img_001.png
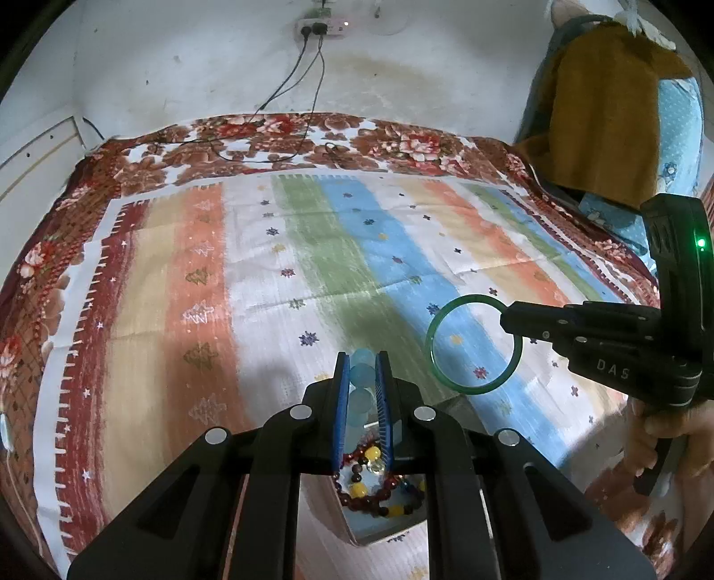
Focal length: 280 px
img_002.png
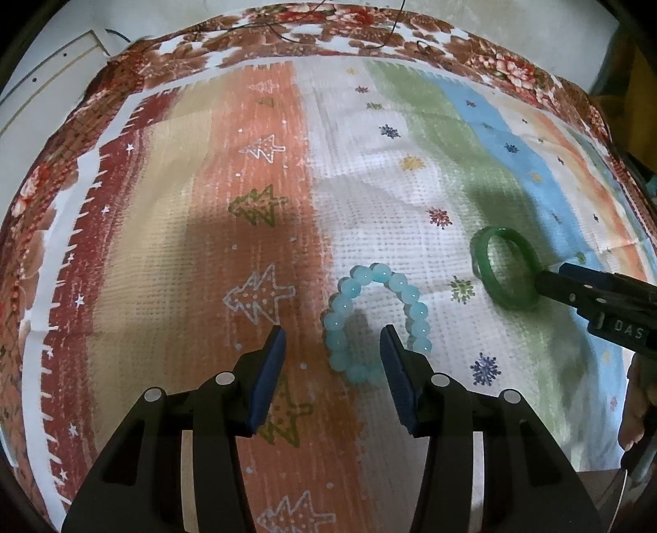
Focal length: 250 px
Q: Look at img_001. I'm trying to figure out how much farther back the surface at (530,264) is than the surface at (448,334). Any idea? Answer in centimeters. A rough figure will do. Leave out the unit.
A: 20
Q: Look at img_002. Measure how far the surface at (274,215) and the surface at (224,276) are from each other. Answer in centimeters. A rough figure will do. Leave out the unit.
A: 5
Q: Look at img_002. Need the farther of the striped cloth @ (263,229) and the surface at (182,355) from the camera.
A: striped cloth @ (263,229)
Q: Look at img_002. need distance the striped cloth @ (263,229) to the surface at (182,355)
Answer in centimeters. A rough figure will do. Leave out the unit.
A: 10
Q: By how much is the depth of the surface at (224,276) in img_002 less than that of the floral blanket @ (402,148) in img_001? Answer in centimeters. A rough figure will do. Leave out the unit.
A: 75
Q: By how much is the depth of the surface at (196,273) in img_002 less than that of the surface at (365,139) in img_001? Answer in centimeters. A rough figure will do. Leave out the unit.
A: 72
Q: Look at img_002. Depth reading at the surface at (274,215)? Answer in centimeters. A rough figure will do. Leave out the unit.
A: 17
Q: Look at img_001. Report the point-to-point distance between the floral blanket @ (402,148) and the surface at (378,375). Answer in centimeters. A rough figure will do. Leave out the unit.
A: 98
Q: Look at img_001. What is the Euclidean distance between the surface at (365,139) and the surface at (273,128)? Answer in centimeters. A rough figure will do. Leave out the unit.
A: 33
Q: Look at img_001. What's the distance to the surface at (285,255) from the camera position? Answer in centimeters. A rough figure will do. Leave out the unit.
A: 42
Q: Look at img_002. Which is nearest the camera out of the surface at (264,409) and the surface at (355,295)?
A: surface at (264,409)
